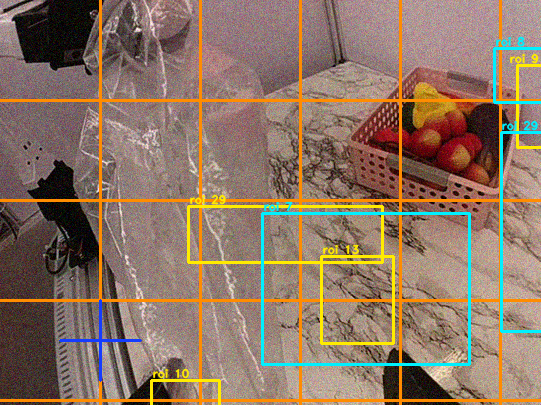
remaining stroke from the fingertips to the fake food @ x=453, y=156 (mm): 243
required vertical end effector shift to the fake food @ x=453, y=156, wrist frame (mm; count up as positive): +11
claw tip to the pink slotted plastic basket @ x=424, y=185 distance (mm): 331
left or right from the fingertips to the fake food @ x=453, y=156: right
